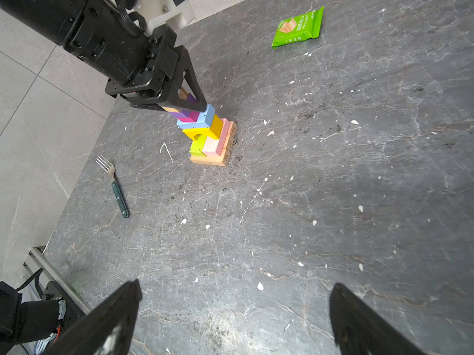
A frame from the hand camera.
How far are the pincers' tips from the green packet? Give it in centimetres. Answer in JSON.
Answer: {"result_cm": 39}
